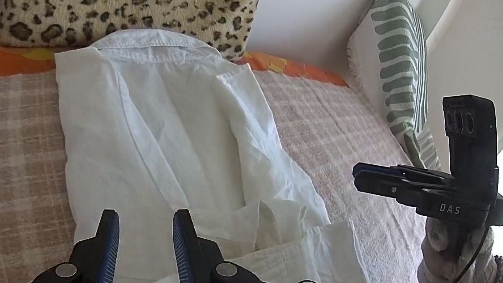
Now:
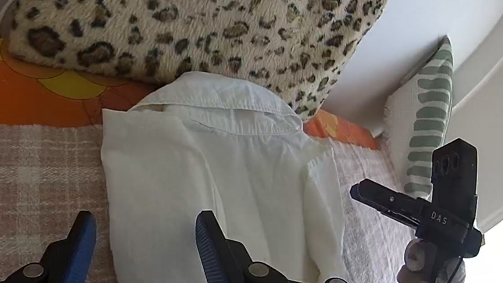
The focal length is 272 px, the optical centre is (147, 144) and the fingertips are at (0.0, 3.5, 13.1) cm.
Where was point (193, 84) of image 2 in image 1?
[115, 37]
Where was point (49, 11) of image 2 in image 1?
[20, 13]
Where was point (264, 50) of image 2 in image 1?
[170, 7]
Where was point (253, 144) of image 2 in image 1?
[168, 67]
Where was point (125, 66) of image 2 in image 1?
[71, 37]
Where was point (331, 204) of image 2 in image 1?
[253, 103]
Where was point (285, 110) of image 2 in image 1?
[197, 44]
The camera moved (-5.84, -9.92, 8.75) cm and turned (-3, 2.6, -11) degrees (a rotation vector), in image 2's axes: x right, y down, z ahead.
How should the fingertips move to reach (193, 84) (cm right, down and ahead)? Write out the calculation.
Match in image 1: (115, 37)
Lens distortion: too large to triangulate
Estimated depth ~ 19.7 cm
Right of the camera ~ 3.5 cm
Down from the camera ~ -4.4 cm
From the fingertips = (right, down, depth) - fingertips = (3.5, -4.4, 19.7) - (0.0, 3.5, 13.1) = (3.5, -7.9, 6.6) cm
If I closed now, would that point be between the fingertips? no
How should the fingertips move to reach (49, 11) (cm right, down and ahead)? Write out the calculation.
Match in image 1: (20, 13)
Lens distortion: too large to triangulate
Estimated depth ~ 15.3 cm
Right of the camera ~ -6.3 cm
Down from the camera ~ -8.6 cm
From the fingertips = (right, down, depth) - fingertips = (-6.3, -8.6, 15.3) - (0.0, 3.5, 13.1) = (-6.3, -12.1, 2.2) cm
If I closed now, would that point be between the fingertips? no
